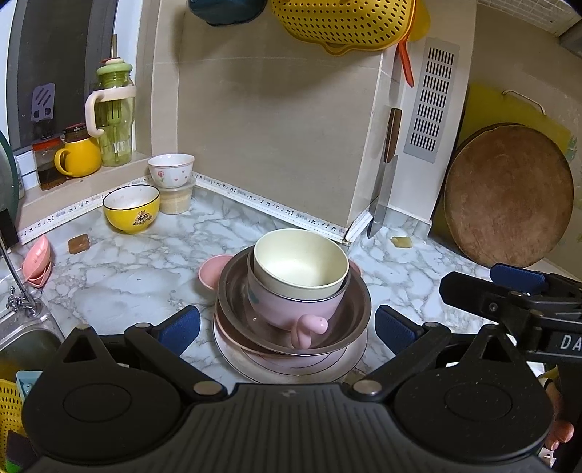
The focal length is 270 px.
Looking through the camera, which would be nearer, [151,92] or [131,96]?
[131,96]

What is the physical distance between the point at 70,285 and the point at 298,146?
0.50 meters

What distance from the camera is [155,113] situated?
22.27 inches

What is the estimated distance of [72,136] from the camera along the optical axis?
1.385 ft

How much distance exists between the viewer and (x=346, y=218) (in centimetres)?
49.7

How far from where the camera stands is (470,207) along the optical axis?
55.7 centimetres

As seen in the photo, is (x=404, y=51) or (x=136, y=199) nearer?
(x=404, y=51)

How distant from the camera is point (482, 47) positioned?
45.4 centimetres

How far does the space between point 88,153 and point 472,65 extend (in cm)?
99.0

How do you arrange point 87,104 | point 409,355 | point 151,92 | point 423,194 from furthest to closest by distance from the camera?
point 423,194 > point 151,92 > point 87,104 > point 409,355

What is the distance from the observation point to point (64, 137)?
41.9 cm

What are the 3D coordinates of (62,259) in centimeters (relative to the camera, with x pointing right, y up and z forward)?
(-47.3, -3.6, 42.4)

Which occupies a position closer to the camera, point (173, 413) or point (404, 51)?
point (173, 413)

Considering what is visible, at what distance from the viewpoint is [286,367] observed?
301 mm

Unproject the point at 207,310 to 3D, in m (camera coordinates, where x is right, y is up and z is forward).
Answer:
(-0.123, -0.106, 0.397)

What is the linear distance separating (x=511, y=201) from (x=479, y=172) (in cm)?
11.5

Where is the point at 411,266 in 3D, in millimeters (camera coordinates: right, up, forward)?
(276, -55, 566)

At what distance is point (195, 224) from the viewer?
23.65 inches

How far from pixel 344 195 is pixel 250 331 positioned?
30.2 cm

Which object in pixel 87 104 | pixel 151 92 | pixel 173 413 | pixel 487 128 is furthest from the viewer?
pixel 151 92

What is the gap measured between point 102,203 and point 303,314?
53.7 cm

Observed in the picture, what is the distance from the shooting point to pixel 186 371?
0.07 meters

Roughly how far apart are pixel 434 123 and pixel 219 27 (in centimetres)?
53.9
